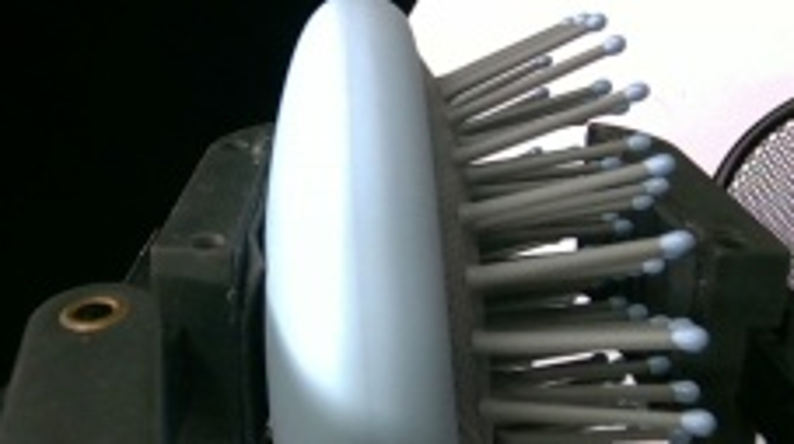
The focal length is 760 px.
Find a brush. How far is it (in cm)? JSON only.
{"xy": [491, 414], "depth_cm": 7.8}
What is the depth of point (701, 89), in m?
0.37
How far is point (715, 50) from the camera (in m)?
0.37
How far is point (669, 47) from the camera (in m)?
0.40
